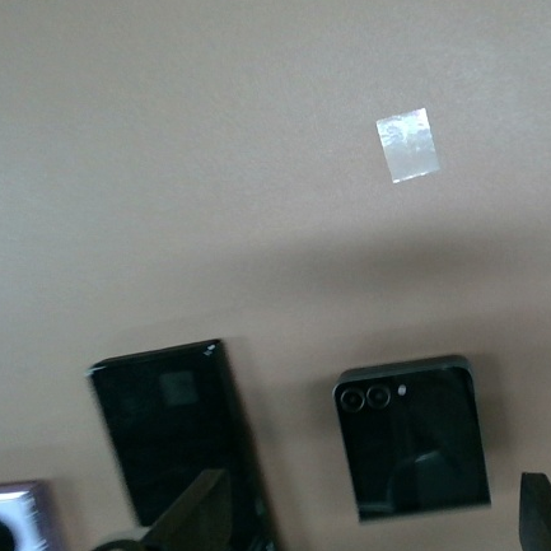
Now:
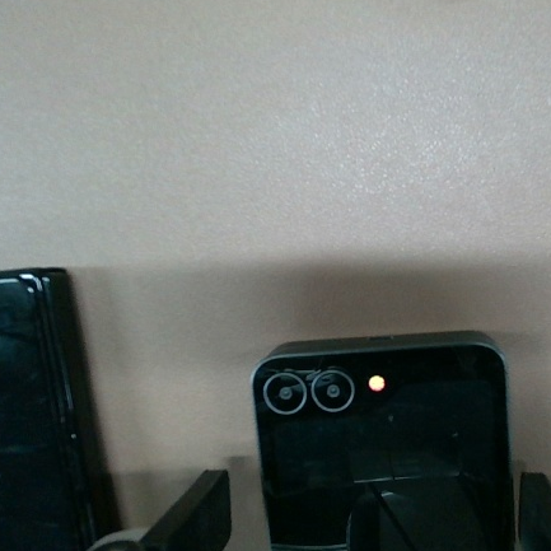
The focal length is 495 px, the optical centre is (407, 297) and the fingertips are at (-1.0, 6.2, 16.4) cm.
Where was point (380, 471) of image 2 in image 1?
[409, 444]
